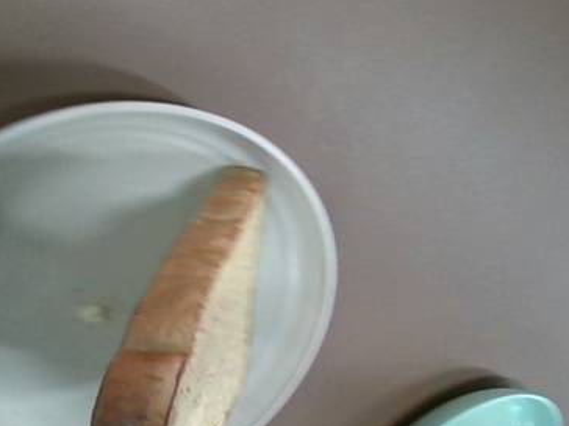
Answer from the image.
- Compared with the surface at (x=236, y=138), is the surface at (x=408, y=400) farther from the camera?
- Yep
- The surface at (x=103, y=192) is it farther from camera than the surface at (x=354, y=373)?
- Nope
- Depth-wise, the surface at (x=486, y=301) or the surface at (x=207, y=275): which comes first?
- The nearer one is the surface at (x=207, y=275).
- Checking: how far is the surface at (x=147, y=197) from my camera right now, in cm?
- That's 25 centimetres.
